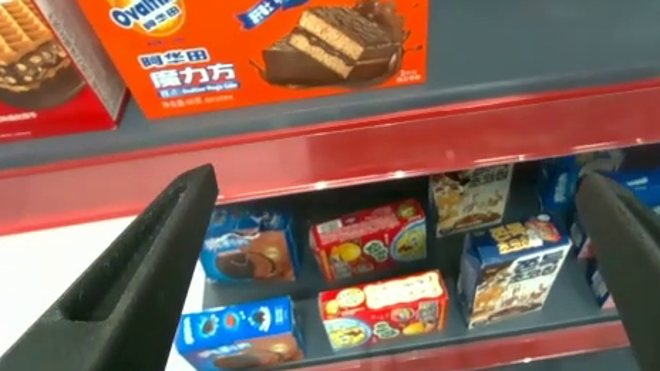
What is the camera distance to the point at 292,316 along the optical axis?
49.9 cm

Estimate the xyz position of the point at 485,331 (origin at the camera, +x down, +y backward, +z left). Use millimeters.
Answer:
(172, -527, -183)

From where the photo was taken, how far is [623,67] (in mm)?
257

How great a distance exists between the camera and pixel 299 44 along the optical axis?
0.240 metres

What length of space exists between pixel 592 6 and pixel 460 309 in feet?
1.187

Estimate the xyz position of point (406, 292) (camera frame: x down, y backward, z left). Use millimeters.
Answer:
(116, -497, -83)

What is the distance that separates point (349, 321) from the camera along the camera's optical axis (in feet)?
1.635

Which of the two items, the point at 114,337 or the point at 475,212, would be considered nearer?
the point at 114,337

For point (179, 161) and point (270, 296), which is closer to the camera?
point (179, 161)

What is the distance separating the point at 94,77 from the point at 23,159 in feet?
0.206

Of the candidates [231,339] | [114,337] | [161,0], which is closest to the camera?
[114,337]

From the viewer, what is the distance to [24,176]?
0.261 m

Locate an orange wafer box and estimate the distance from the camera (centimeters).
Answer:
(246, 22), 22.9 centimeters

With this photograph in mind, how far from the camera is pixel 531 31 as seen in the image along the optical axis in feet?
0.941

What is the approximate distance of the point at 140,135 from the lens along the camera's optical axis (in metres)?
0.262

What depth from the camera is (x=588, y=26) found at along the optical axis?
28.4 cm

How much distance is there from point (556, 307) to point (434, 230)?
0.576 feet

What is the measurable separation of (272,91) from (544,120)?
0.153m
